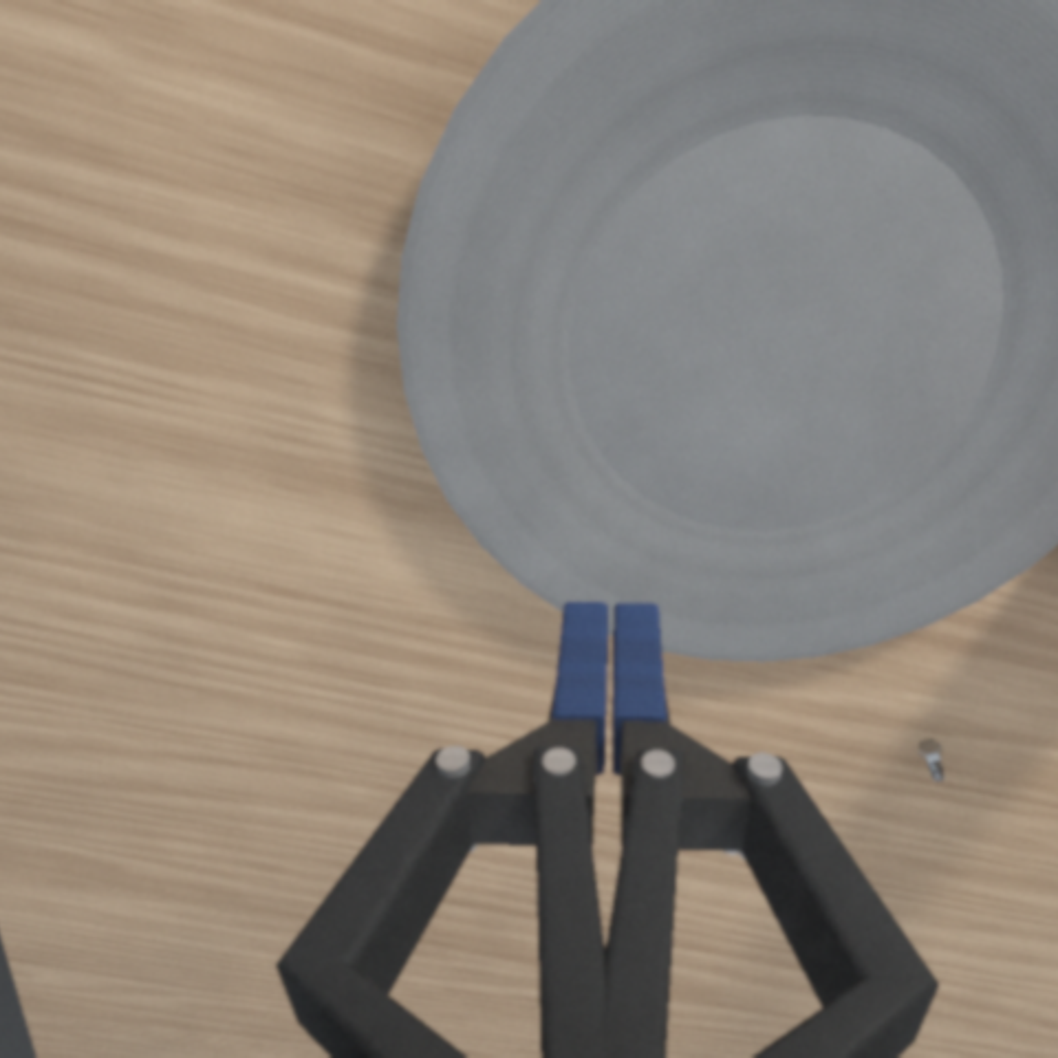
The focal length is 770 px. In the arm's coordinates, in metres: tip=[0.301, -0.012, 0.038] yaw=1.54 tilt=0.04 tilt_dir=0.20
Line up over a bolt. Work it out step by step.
Bolt: at (933, 757)
Where the gripper would land: (611, 366)
Gap right in the image ≈ 0.152 m
Gap up in the image ≈ -0.185 m
Image right, in the arm's axes = (cos(yaw), sin(yaw)) = (cos(1.54), sin(1.54)) = (0.031, 1.000)
Image up, in the arm's axes = (-sin(yaw), cos(yaw)) = (-1.000, 0.031)
Move = gap right × image right + gap up × image up = 0.152 × (0.031, 1.000) + (-0.185) × (-1.000, 0.031) = (0.190, 0.146) m
Goal = tip + move = (0.301, -0.012) + (0.190, 0.146) = (0.491, 0.134) m
Length of the move = √(0.190² + 0.146²) = 0.240 m
Lined up before moving (within 0.02 m)? 0.240 ≥ 0.02, so no
